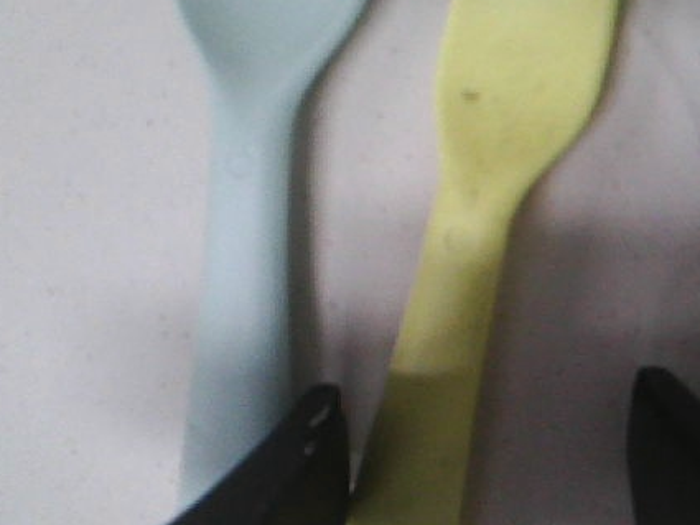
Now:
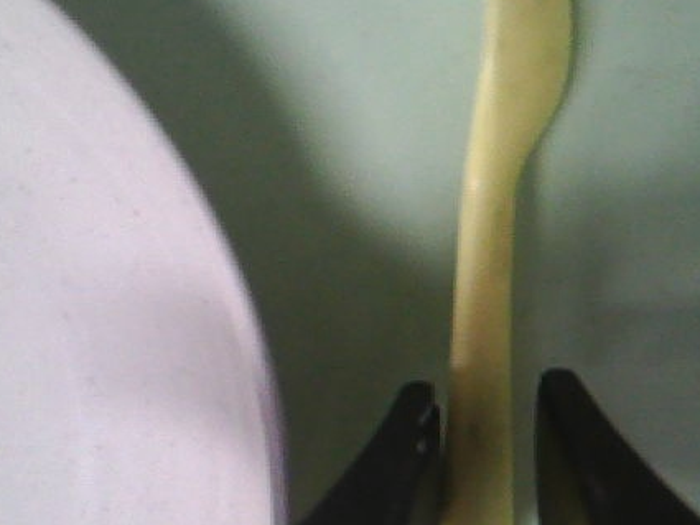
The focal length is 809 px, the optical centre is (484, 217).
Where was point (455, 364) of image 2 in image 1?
moved
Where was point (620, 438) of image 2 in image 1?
on the gripper
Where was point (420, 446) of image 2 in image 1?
on the gripper
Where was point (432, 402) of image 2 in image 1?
on the gripper
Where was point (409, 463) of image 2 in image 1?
on the gripper
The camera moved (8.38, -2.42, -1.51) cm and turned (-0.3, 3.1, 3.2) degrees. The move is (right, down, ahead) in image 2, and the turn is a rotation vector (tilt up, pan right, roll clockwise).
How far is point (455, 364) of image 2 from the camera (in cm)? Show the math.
In image 1: it moved, so can't triangulate
Depth ≈ 12.7 cm
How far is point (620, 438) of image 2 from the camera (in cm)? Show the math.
In image 1: it moves with the camera, so can't triangulate
Depth ≈ 9.3 cm
